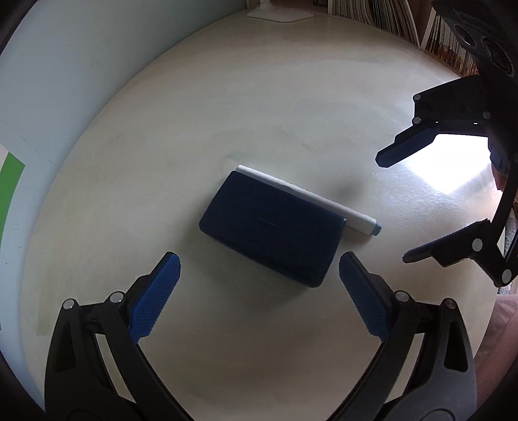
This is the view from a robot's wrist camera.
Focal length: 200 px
Which direction should the dark blue flat block at (272, 226) be nudged, right or left, to bring it sideways toward the blue cap at (377, 230) in the picture?
Right.
Sweeping the blue cap at (377, 230) closer to the dark blue flat block at (272, 226): fingers go on which side of the blue cap at (377, 230), left or right, in the camera view?
Right.
